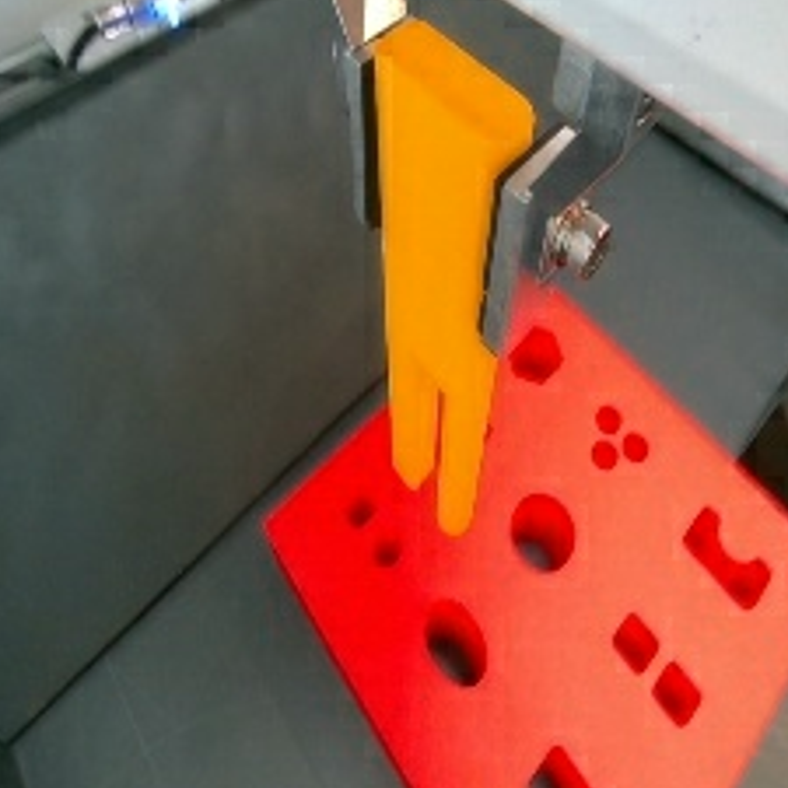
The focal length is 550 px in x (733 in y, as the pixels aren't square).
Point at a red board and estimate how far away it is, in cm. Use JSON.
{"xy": [621, 621], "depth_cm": 28.7}
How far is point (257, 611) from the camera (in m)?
0.34
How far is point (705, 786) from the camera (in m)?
0.25
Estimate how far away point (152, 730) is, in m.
0.31
